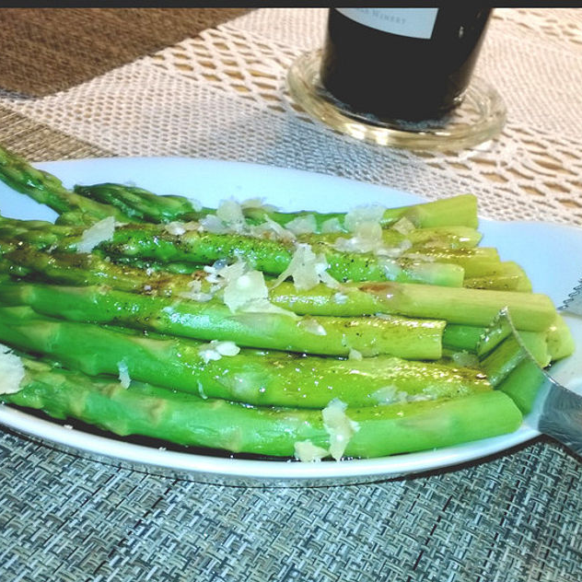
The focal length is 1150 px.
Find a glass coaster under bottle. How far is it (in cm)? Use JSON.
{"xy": [409, 92], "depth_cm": 48.4}
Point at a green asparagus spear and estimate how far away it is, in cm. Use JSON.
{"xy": [166, 352], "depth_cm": 32.9}
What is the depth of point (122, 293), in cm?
34.3
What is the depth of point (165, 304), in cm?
33.9
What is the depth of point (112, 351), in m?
0.331
